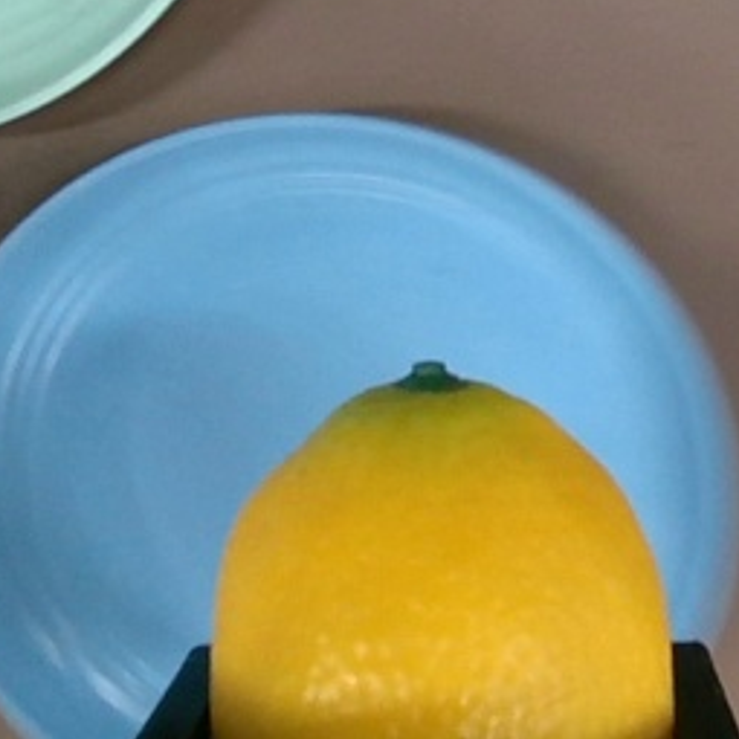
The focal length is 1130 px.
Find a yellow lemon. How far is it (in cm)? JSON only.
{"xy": [436, 653], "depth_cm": 12.0}
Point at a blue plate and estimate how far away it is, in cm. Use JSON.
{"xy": [137, 424], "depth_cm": 28.0}
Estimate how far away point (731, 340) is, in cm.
28.5
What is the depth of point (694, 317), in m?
0.283
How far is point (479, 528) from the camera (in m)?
0.127
